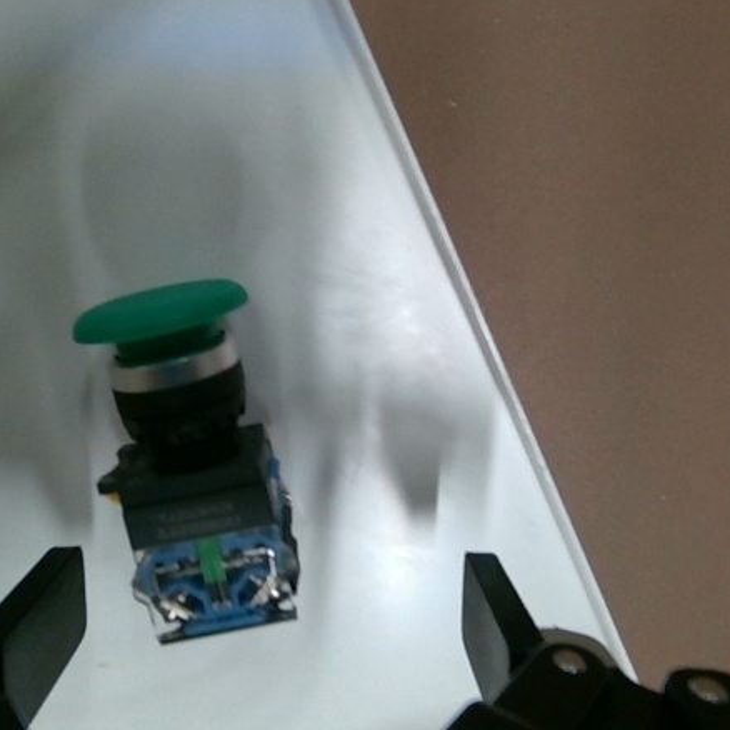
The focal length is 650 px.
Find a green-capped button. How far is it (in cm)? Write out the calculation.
Position in the image: (160, 322)
Edges: (78, 342), (241, 306)
Size in the image = √((241 − 78)² + (342 − 306)²) = 167 px
Actual size ≈ 3.6 cm
Distance = focal length × actual size ÷ size in the image = 650 × 3.6 ÷ 167 = 14.0 cm
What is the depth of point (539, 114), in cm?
23.3
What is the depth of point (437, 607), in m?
0.183
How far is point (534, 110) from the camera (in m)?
0.233
